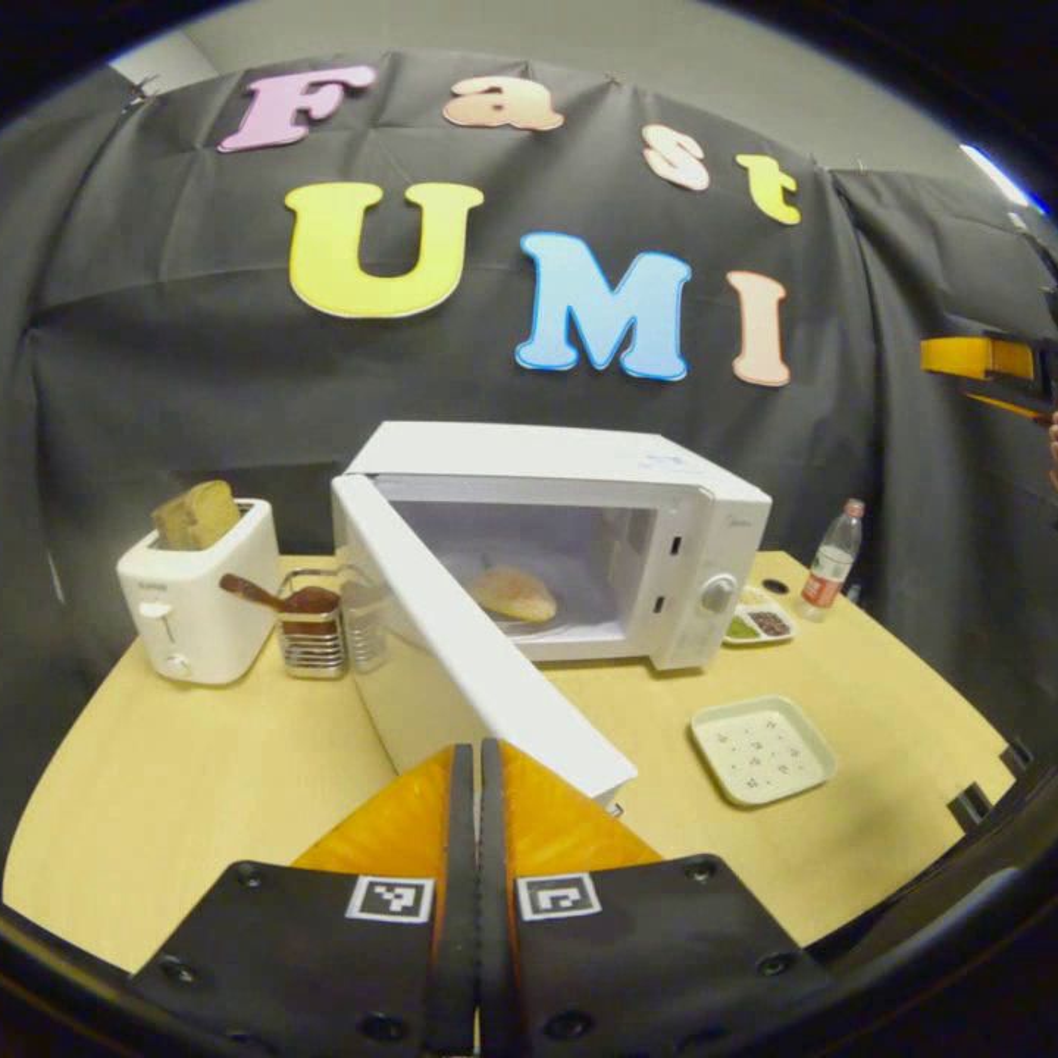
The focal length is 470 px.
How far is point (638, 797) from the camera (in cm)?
37.7
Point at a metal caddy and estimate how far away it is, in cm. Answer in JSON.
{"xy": [310, 632], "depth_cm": 50.8}
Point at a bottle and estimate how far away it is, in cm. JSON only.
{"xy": [832, 556], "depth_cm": 61.9}
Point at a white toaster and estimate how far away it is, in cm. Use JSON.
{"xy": [187, 595], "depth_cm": 41.5}
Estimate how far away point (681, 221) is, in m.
0.72
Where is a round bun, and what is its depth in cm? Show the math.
Pixel: (516, 594)
Edge pixels: (476, 577), (554, 615)
Size in pixels = √((554 - 476)² + (615 - 577)²) = 87 px
True size ≈ 11.9 cm
Depth = focal length × true size / size in pixels = 470 × 11.9 / 87 = 64.3 cm
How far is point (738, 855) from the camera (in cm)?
28.6
